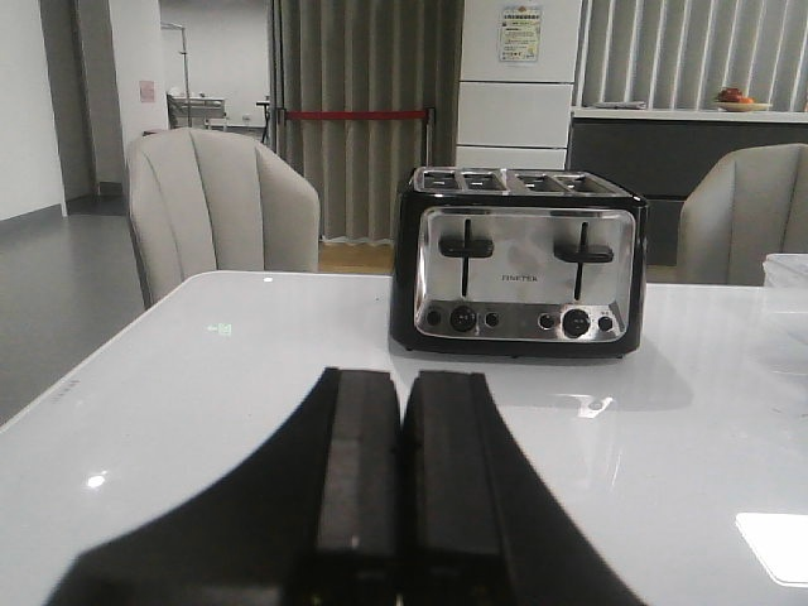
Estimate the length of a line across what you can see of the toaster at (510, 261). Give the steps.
Physical size ≈ 25.2 cm
Opposite edges: (394, 257), (644, 267)
Size in the image = √((644 - 394)² + (267 - 257)²) = 250 px
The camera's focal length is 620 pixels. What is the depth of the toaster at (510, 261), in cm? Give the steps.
Depth = focal length · physical size / size in the image = 620 · 25.2 / 250 = 62.5 cm
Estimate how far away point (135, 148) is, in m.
1.45
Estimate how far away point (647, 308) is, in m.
0.83
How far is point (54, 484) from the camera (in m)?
0.44
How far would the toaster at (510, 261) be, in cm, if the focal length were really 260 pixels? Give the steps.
Depth = focal length · physical size / size in the image = 260 · 25.2 / 250 = 26.2 cm
